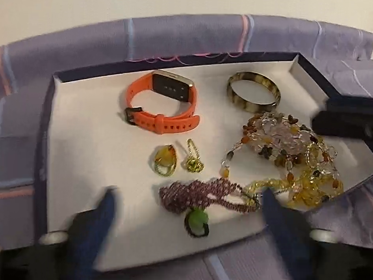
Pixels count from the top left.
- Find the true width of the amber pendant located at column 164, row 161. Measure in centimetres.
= 1.9
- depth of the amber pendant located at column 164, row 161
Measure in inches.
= 7.1
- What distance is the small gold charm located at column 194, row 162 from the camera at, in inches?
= 7.4
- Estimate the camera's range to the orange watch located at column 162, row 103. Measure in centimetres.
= 23.6
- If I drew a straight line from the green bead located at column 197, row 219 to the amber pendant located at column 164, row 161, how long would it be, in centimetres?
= 5.1
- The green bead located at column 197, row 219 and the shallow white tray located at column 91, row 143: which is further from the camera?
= shallow white tray
